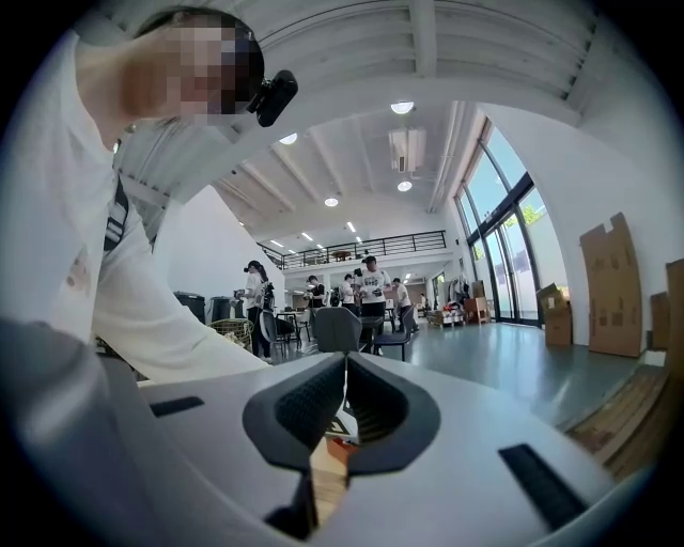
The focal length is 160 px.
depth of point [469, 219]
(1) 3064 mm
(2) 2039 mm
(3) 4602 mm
3

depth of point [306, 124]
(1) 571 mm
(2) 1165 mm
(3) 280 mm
2

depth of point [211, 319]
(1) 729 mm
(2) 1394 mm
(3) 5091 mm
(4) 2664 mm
4

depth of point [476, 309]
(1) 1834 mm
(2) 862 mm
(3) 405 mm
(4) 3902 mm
4

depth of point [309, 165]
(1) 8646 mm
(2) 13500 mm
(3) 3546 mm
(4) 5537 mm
4

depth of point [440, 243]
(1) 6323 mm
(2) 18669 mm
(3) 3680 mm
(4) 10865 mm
1

